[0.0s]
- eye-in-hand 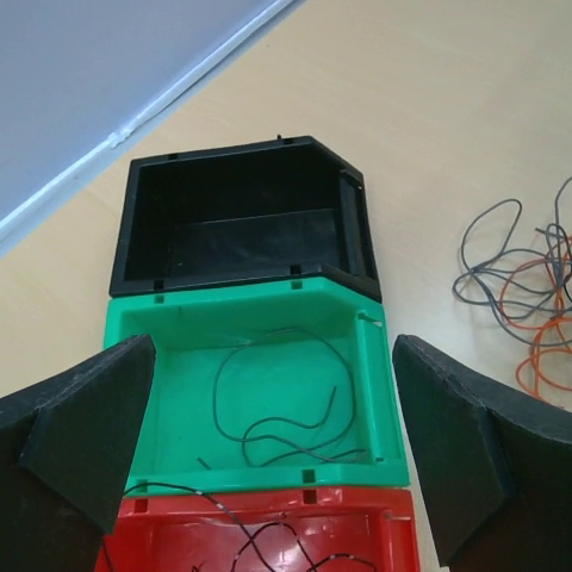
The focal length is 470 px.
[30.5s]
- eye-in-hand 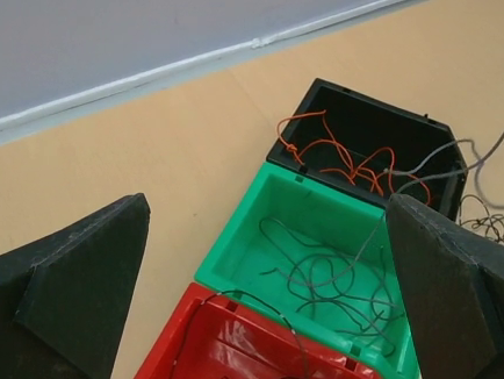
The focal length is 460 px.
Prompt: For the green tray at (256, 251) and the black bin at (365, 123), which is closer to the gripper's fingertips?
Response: green tray

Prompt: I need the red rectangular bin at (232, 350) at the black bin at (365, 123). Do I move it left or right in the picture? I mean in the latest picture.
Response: right

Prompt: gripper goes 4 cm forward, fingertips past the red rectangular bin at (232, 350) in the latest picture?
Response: yep

